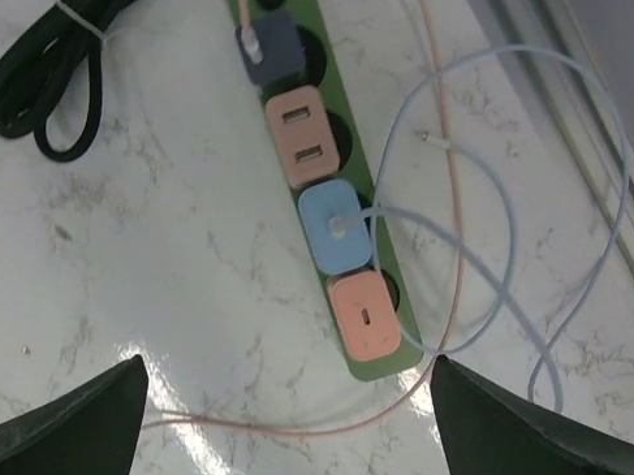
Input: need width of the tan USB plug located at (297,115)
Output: 2.5 centimeters
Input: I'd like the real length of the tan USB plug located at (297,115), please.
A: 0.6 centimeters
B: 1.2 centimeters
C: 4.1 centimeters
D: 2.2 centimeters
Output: C
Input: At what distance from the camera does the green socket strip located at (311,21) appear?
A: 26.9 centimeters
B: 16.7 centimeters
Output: A
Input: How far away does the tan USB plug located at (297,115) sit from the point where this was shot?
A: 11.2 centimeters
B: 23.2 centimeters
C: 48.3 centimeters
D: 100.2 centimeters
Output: B
